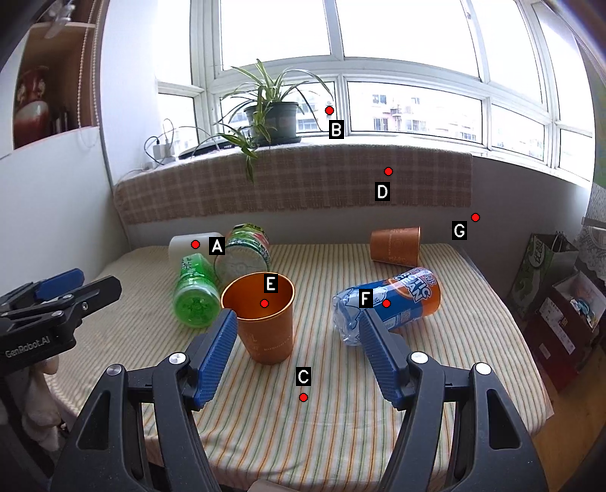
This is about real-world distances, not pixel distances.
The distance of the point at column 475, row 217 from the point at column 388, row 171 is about 9.8 in.
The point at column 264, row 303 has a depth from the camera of 10.1 in.
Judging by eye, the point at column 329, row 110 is 40.0 in from the camera.
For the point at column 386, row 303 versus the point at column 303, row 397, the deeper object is the point at column 386, row 303.
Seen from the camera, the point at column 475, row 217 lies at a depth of 16.9 in.
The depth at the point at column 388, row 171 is 16.5 in.
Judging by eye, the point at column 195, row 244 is 14.6 in from the camera.
